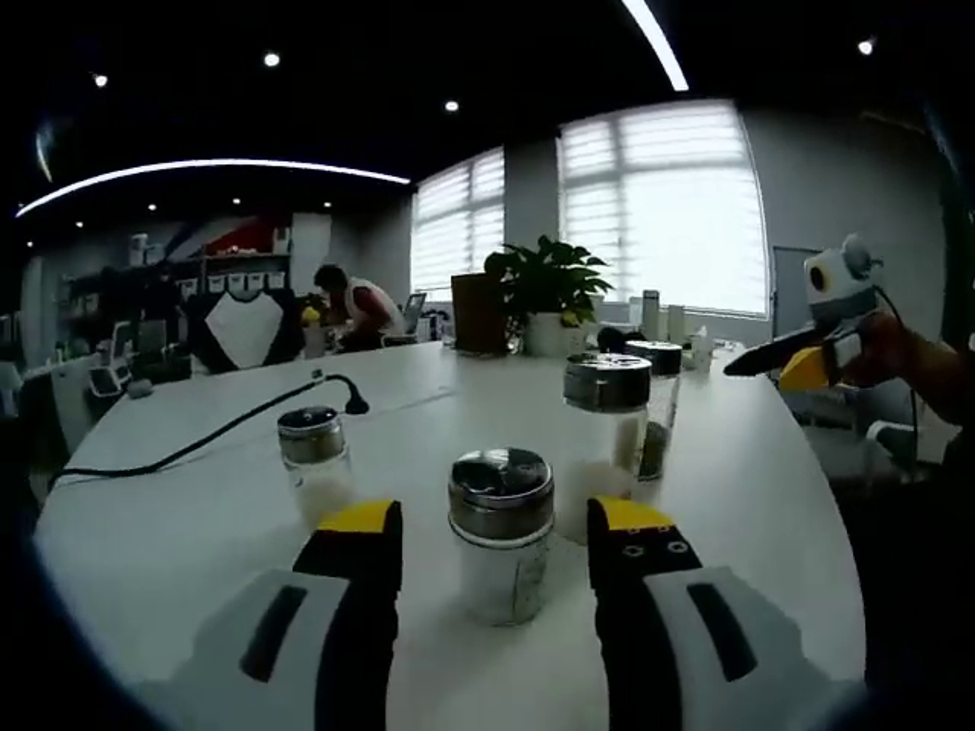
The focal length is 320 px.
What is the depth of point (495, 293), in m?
0.943
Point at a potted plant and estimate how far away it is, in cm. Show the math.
Position in the image: (550, 282)
Edges: (506, 312), (597, 272)
Span in pixels = √((597 - 506)² + (312 - 272)²) = 99 px
Actual span ≈ 28.9 cm
Depth = focal length · actual span / span in pixels = 320 · 28.9 / 99 = 93.4 cm
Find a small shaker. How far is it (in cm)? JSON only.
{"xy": [498, 491], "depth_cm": 11.0}
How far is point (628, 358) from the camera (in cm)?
18.9
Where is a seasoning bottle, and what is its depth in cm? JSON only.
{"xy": [607, 384], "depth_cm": 16.3}
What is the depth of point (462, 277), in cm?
100.0
